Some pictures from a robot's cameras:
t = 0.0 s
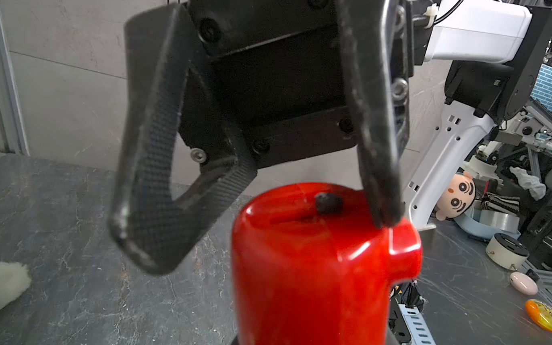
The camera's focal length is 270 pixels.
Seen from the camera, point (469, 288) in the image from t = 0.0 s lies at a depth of 547 mm.
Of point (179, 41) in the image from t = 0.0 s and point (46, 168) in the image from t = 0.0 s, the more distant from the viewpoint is point (46, 168) in the image from t = 0.0 s.
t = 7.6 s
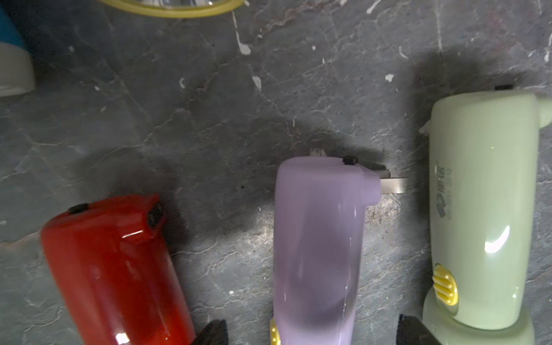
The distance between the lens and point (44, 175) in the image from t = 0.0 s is 619 mm.
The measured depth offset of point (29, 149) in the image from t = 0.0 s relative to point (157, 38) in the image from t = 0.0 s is 649 mm.
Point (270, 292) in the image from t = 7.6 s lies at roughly 142 mm from the camera.
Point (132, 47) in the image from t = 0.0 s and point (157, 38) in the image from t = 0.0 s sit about 8 mm from each other.
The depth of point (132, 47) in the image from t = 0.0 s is 89 mm.
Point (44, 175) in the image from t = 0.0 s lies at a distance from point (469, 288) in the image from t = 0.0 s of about 934 mm.
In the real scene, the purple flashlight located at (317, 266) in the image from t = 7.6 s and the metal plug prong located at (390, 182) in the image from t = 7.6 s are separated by 53 mm, point to point.
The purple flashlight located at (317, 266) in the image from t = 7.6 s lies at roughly 97 mm from the camera.
